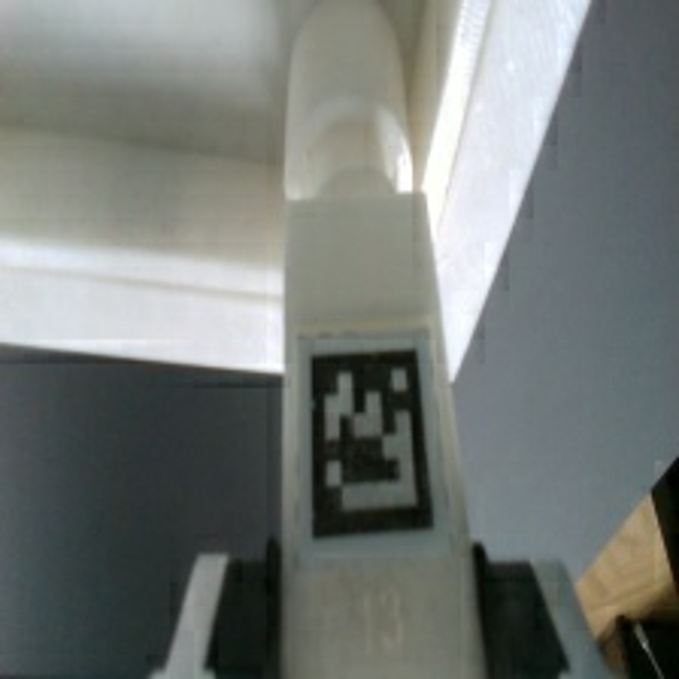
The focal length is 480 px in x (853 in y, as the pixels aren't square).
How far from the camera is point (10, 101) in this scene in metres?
0.138

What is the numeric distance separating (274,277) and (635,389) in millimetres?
181

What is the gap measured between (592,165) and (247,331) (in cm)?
11.9

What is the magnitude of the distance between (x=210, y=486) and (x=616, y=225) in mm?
196

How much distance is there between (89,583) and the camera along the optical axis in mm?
297

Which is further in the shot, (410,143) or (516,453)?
(516,453)

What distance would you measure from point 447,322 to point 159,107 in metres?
0.094

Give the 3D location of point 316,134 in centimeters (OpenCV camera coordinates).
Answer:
(-0.6, -2.5, 10.5)

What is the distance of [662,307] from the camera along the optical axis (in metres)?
0.198

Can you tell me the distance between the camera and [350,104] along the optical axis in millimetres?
103

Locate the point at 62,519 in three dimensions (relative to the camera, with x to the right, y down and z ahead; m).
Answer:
(-0.152, 0.056, 0.258)

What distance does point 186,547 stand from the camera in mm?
279

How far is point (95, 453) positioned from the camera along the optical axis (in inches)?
9.04

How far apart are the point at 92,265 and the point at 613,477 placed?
258 millimetres

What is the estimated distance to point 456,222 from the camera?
130mm

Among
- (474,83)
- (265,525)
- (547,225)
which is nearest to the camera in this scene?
(474,83)

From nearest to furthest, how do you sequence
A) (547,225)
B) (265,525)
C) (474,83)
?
(474,83)
(547,225)
(265,525)

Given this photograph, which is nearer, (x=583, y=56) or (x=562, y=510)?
(x=583, y=56)

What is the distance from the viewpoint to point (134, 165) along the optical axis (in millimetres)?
142

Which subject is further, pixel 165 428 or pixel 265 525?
pixel 265 525

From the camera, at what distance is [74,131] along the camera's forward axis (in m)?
0.143

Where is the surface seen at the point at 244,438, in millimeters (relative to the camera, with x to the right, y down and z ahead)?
(-48, 28, 229)

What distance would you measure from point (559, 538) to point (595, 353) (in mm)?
109
